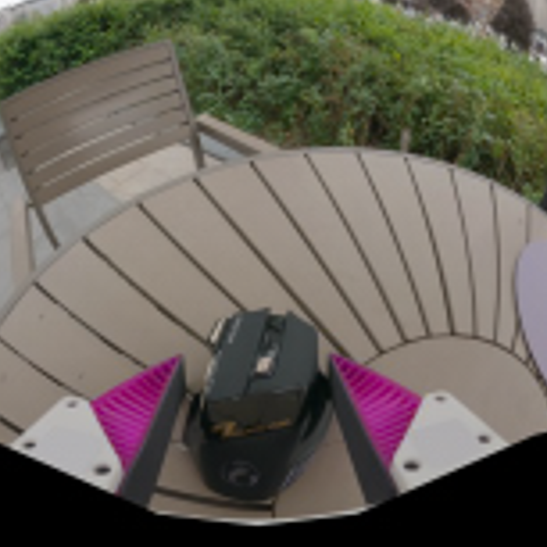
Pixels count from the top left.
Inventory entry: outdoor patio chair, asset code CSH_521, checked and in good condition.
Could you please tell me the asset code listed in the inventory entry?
CSH_521
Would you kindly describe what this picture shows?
A gripper with magenta fingers is positioned around a black computer mouse on a round slatted table outdoors, with a chair and green hedge behind it.
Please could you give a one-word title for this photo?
Mouse
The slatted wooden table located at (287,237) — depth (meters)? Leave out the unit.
0.292
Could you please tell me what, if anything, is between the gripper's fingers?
A black computer mouse is between the gripper's fingers.
